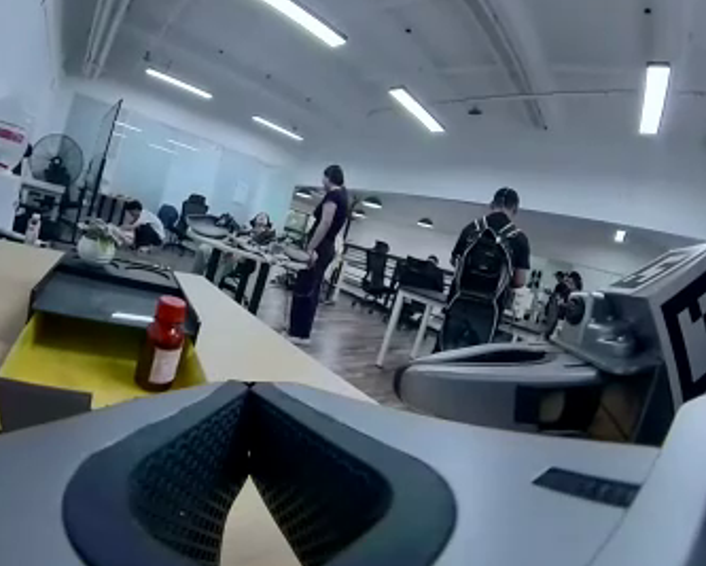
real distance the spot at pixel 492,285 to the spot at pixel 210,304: 1.85 metres
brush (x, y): not in view
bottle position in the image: 164,344
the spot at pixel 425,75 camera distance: 4.26 metres
